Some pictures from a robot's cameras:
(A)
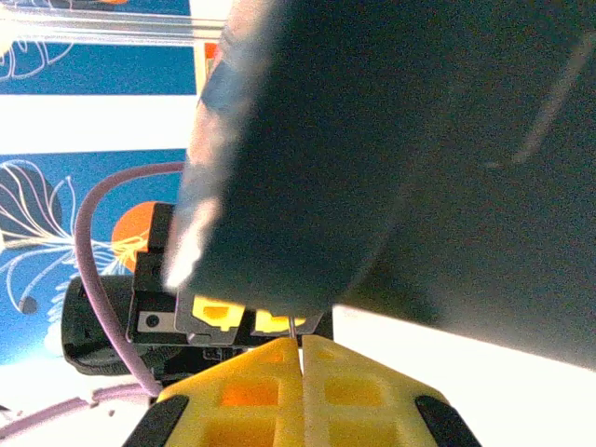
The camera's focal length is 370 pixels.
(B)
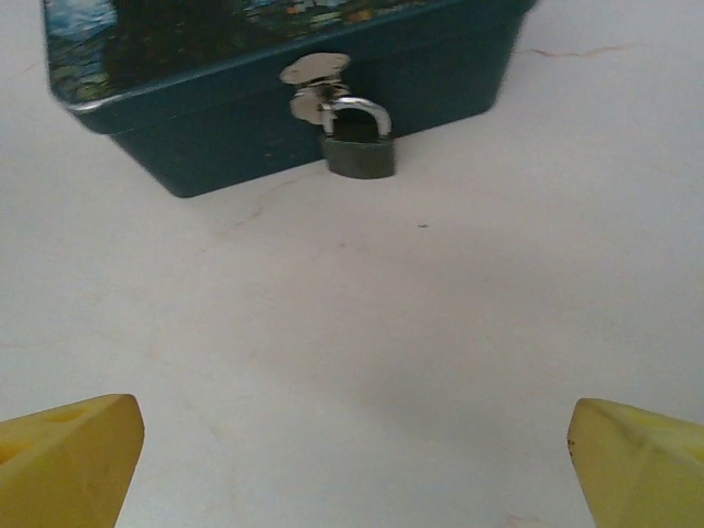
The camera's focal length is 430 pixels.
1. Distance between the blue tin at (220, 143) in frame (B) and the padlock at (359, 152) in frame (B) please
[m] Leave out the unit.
0.057
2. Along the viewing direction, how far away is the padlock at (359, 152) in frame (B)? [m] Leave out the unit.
0.183
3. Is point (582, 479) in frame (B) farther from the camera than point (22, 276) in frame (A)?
no
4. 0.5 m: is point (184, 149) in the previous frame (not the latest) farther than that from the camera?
yes
